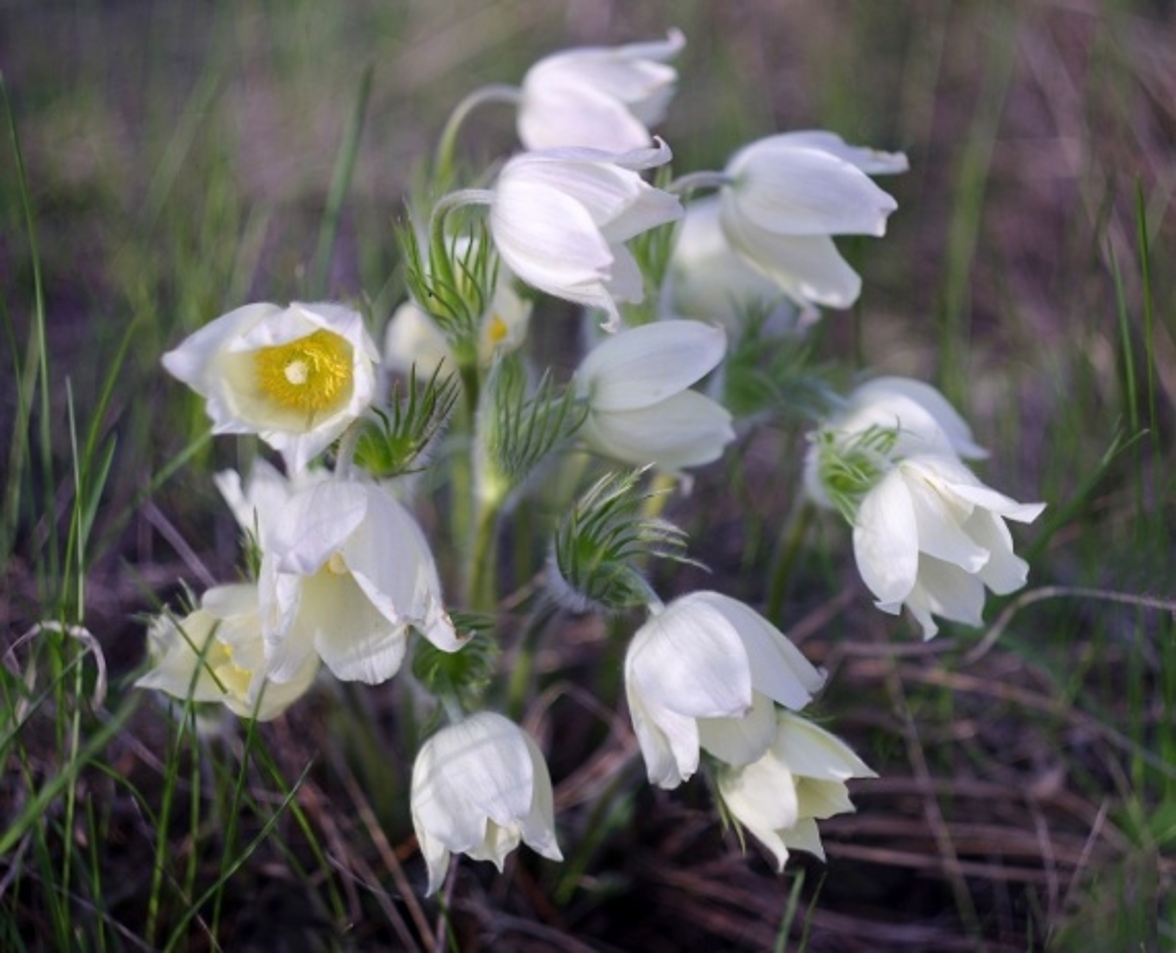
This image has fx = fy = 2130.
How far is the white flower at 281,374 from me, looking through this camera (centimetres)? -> The camera sees the white flower at 281,374 at a depth of 45 cm.
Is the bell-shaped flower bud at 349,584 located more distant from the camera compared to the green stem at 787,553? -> no
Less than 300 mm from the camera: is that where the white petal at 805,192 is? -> no
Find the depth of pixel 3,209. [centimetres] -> From the lens, pixel 3,209 is about 66 cm away.
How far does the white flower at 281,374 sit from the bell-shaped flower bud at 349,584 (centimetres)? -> Measured in 3D, the distance from the bell-shaped flower bud at 349,584 to the white flower at 281,374 is 5 cm.
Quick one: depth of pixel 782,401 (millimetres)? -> Pixel 782,401 appears at a camera distance of 510 mm.
